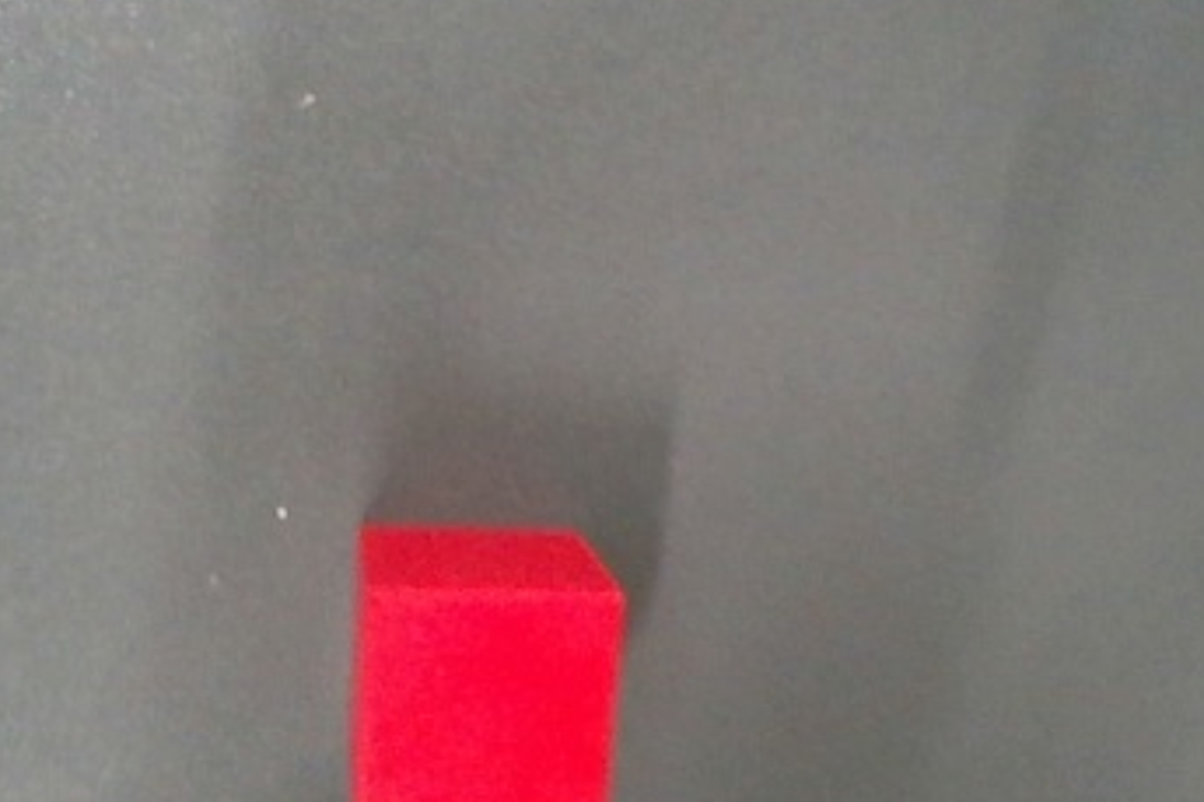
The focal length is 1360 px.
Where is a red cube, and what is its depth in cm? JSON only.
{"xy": [484, 625], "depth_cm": 17.1}
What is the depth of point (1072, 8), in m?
0.214
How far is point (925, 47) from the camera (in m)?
0.209
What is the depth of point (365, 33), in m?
0.190
